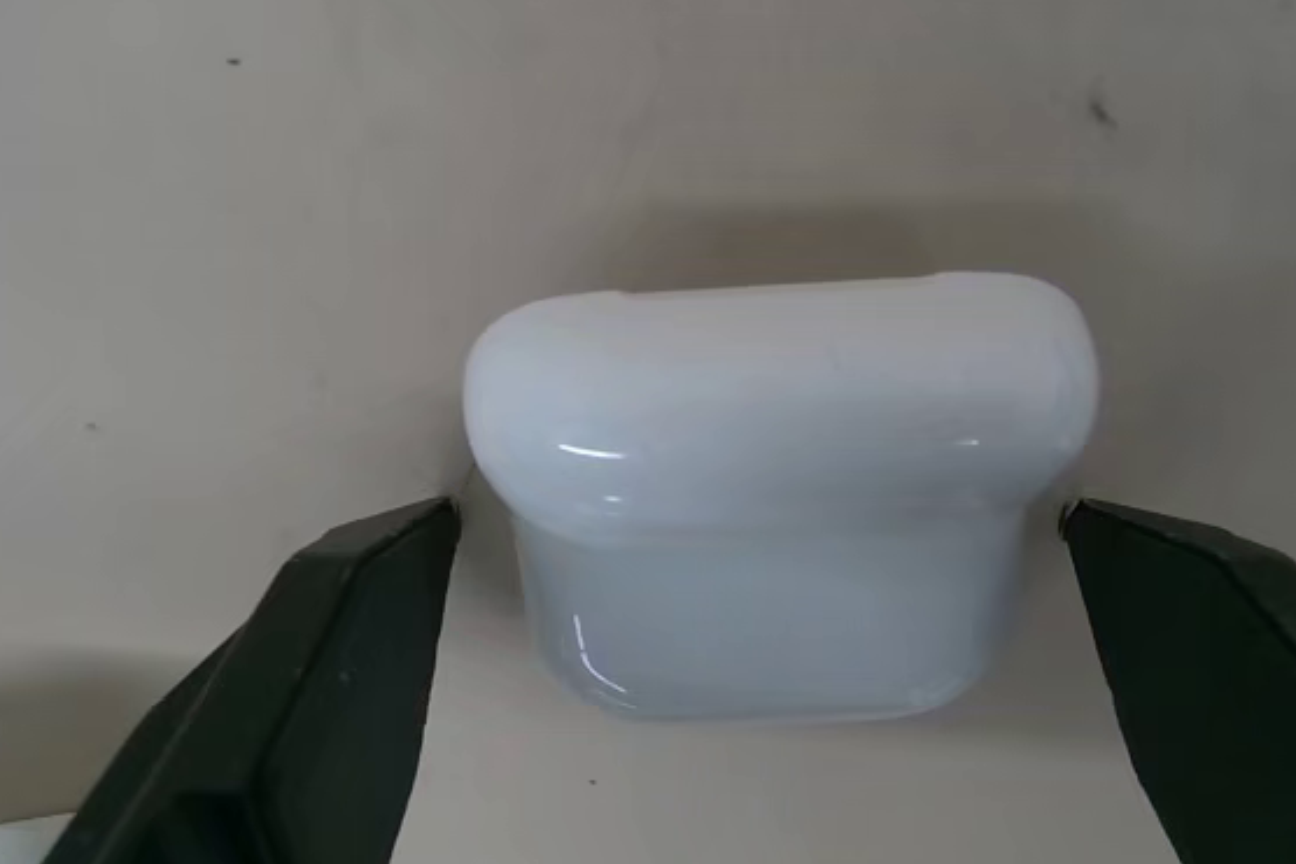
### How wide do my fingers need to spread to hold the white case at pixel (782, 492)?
approx. 43 mm

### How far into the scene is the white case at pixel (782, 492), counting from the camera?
approx. 71 mm

